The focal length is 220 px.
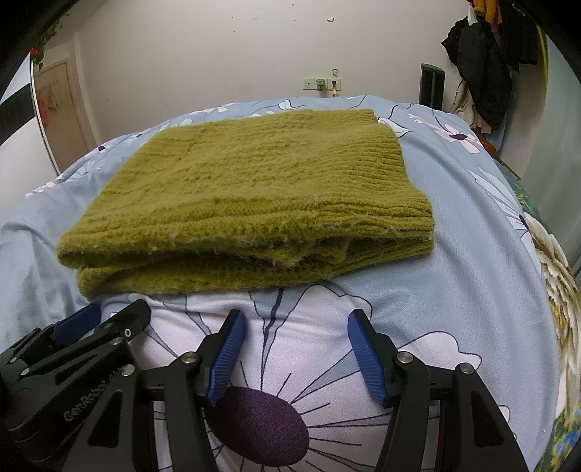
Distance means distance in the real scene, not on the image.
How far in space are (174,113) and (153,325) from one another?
2.137 m

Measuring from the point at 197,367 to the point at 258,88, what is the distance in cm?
176.5

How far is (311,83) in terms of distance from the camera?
121.8 cm

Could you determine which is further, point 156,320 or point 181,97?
point 181,97

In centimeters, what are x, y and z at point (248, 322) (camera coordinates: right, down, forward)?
(-2.6, 4.1, 12.7)

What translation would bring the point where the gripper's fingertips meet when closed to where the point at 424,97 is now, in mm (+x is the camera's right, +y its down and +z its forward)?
(812, -998, 823)

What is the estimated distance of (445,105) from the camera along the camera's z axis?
39.89 inches

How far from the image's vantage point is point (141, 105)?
1453 mm

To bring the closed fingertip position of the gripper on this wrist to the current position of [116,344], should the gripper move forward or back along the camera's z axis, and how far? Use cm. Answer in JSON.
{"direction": "back", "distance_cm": 5.1}

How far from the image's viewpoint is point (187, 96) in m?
1.385

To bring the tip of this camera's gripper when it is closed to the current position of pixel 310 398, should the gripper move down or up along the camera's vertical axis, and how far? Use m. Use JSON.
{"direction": "down", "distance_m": 0.039}

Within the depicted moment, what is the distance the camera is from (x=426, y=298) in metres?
0.127

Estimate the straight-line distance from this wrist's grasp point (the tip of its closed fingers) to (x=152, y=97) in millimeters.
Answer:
2337

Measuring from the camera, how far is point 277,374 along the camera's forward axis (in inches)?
4.28

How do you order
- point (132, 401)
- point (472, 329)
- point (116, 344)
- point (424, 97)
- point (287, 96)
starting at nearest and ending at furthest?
point (132, 401) < point (116, 344) < point (472, 329) < point (424, 97) < point (287, 96)

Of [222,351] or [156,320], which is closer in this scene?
[222,351]

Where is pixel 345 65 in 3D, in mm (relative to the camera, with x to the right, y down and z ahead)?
(351, -1247, 1068)

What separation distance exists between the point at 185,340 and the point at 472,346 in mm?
185

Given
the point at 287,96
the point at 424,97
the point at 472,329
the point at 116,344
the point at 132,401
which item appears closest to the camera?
the point at 132,401

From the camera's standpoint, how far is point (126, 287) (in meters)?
0.138

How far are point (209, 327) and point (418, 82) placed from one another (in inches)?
68.37

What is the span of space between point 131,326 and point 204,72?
6.335 feet

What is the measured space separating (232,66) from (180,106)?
607 millimetres

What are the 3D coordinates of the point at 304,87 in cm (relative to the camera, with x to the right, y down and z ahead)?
(8.0, -115.7, 125.4)

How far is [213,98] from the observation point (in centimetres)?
139.6

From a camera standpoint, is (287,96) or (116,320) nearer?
(116,320)

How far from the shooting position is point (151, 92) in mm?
1348
